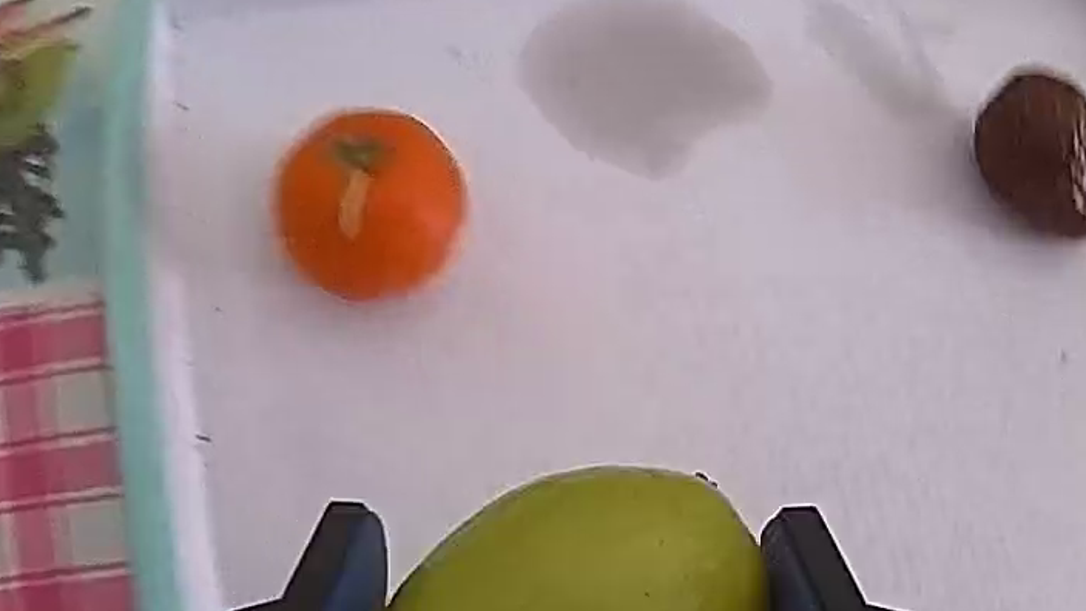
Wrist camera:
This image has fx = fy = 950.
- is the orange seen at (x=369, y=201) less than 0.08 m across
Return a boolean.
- true
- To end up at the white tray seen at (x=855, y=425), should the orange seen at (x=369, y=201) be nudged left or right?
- right
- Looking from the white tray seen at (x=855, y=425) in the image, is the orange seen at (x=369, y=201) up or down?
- up
